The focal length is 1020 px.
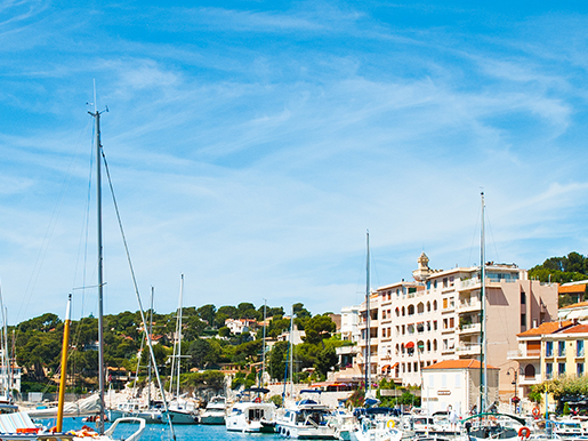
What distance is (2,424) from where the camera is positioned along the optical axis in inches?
1543

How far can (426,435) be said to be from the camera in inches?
2857

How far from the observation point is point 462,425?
73139 mm

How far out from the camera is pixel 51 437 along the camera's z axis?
120 ft

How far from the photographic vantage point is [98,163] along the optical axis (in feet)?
159

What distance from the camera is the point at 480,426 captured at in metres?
67.7

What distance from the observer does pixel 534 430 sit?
71.9m

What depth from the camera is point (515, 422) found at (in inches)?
2797
